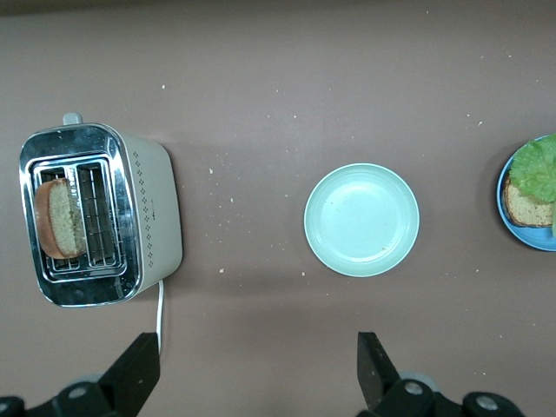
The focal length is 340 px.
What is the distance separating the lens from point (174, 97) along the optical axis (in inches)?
24.09

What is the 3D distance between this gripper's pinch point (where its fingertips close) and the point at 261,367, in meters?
0.523

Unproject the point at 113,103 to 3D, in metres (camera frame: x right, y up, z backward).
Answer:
(-0.310, 0.201, -0.619)

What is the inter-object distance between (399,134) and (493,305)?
0.352 metres

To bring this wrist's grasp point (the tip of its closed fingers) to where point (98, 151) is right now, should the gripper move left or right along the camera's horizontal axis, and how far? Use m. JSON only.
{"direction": "left", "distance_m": 0.229}

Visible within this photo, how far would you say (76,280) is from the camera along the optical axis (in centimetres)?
45.3

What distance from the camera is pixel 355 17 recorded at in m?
0.586

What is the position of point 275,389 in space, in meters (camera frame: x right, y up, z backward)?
(-0.009, -0.336, -0.635)

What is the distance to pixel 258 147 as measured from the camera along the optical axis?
1.997ft

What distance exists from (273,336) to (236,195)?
272 millimetres

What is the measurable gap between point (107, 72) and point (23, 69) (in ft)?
0.527

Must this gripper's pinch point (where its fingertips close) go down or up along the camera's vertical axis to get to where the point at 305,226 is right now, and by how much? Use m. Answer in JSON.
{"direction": "up", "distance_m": 0.038}

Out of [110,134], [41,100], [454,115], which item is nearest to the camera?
[110,134]

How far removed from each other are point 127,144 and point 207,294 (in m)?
0.308

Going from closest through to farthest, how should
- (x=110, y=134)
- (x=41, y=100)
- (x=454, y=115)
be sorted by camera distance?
(x=110, y=134) → (x=454, y=115) → (x=41, y=100)

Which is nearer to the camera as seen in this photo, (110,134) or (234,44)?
(110,134)

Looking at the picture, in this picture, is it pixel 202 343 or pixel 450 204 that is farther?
pixel 202 343

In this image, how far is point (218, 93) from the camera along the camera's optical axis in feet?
1.991

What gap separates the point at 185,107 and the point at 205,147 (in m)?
0.081

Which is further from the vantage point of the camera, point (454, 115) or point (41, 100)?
point (41, 100)

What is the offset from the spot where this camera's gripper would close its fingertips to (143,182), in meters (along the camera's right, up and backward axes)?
(-0.187, 0.105, -0.319)

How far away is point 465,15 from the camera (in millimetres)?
575

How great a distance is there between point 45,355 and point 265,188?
0.546m

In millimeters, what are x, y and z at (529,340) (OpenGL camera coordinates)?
(448, -232, -601)

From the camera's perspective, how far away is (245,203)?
616mm

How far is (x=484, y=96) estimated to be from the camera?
58.1 cm

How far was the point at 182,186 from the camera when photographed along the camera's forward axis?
0.621m
